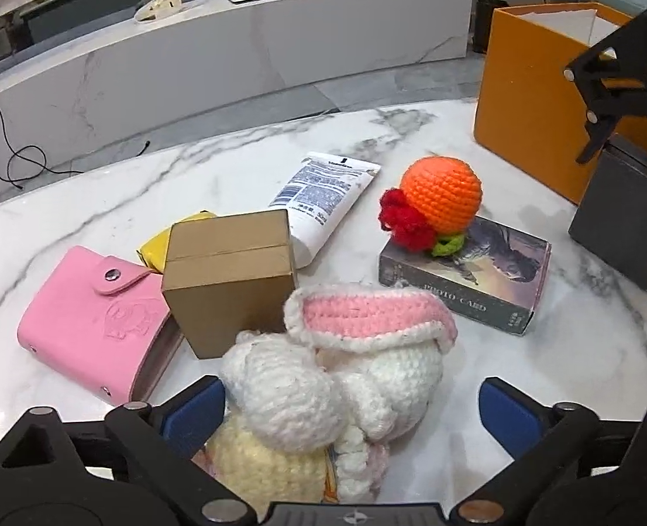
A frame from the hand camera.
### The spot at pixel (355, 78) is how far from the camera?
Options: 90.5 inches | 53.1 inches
53.1 inches

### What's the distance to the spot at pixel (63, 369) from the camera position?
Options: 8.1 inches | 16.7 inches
8.1 inches

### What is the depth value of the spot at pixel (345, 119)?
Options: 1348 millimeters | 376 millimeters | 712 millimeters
376 millimeters

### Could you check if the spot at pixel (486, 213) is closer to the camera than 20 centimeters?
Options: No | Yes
No

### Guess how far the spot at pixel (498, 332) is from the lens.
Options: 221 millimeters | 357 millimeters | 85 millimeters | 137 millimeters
221 millimeters

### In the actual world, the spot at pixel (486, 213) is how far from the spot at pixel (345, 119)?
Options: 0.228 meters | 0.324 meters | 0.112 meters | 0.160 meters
0.160 meters

